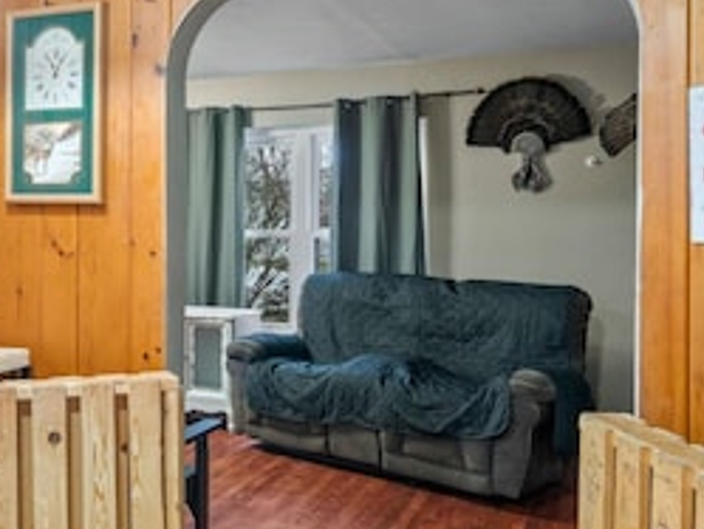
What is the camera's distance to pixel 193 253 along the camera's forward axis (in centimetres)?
595

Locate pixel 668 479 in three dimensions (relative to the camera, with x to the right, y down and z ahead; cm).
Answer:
(52, 37, 169)

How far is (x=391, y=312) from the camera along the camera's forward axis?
16.9ft

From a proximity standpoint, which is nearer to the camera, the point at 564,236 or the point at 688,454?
the point at 688,454

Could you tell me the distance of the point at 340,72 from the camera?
19.4 feet

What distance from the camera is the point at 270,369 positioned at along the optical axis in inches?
192

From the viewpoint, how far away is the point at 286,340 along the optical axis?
5184mm

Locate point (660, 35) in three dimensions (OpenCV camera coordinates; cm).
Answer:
(61, -48, 206)

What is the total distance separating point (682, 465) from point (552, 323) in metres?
3.20

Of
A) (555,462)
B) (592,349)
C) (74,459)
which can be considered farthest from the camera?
(592,349)

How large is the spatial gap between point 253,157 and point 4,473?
4.31 m

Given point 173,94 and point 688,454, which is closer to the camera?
point 688,454

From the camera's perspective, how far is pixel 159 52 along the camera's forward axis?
93.0 inches

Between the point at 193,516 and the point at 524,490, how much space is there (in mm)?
1904

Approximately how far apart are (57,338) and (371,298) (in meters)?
2.89

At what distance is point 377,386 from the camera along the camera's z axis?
4.58m

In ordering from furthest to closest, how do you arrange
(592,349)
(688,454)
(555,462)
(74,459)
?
(592,349) > (555,462) > (74,459) > (688,454)

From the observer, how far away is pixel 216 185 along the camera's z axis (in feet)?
19.5

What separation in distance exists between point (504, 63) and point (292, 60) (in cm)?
124

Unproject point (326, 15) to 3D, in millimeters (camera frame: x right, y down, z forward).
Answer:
(-143, -1214, 4441)

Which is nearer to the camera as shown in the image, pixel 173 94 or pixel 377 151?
pixel 173 94

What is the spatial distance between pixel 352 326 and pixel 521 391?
1216mm

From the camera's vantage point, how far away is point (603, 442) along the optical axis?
1.95 m
